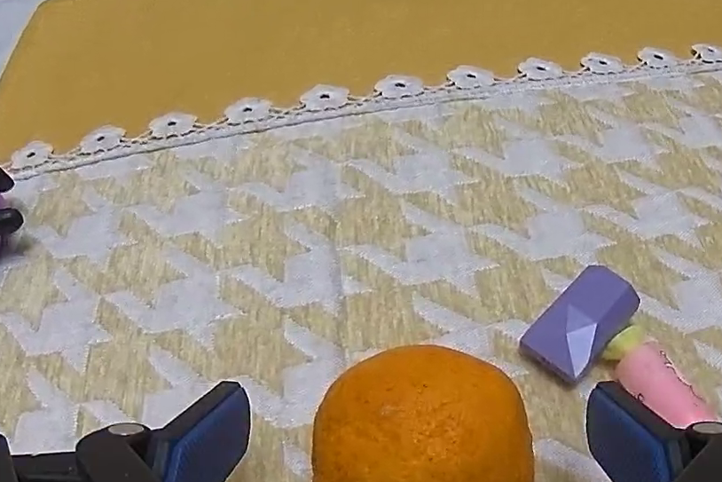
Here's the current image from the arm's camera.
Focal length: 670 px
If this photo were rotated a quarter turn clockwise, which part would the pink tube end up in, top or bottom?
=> Bottom.
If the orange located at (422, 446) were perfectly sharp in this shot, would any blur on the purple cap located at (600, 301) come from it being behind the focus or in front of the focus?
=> Behind the focus.
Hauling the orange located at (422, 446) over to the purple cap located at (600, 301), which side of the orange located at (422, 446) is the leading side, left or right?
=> Right.
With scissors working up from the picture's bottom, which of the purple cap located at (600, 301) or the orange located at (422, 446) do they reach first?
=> The orange.
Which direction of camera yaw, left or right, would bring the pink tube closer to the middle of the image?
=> Right.
